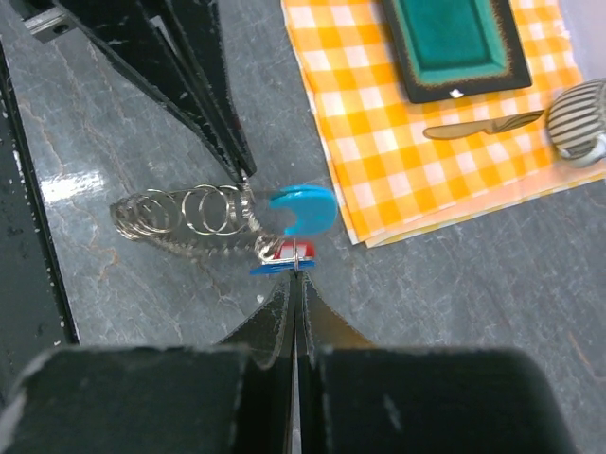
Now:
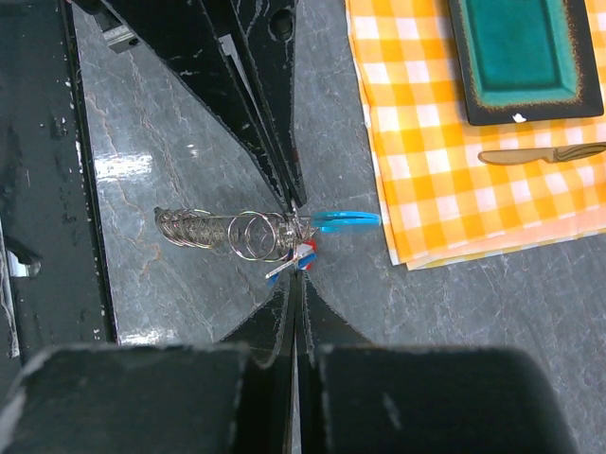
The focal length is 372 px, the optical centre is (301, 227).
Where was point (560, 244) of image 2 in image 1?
[507, 209]
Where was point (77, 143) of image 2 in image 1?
[15, 153]
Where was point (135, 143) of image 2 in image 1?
[79, 148]
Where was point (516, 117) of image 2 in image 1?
[453, 93]
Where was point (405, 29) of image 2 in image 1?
[341, 17]
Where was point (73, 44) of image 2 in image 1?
[0, 53]
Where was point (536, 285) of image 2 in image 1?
[490, 250]
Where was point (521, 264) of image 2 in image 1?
[474, 231]
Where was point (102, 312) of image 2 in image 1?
[62, 323]
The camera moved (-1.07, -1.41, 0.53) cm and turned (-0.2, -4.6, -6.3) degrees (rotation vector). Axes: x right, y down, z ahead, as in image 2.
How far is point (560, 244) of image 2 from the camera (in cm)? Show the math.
Same point in image 1: (507, 209)
Lens distortion: small
With the camera's turn undone = (507, 209) rotated by (0.2, 4.6, 6.3) degrees = (549, 232)
Shift in y = 232 - 244 = -12 px
Pixels from centre = 232 - 227 = 5 px
Depth = (focal length * move down - pixels from centre * move ahead) / shift = (372 * (-1.41) - 5 * 0.53) / (-12) = (-524.52 - 2.65) / (-12) = -527.17 / (-12) = 43.9 cm
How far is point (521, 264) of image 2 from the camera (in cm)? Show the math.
Same point in image 1: (474, 231)
Lens distortion: small
With the camera's turn undone = (474, 231) rotated by (0.2, 4.6, 6.3) degrees = (510, 251)
Shift in y = 251 - 264 = -13 px
Pixels from centre = 251 - 227 = 24 px
Depth = (focal length * move down - pixels from centre * move ahead) / shift = (372 * (-1.41) - 24 * 0.53) / (-13) = (-524.52 - 12.72) / (-13) = -537.24 / (-13) = 41.3 cm
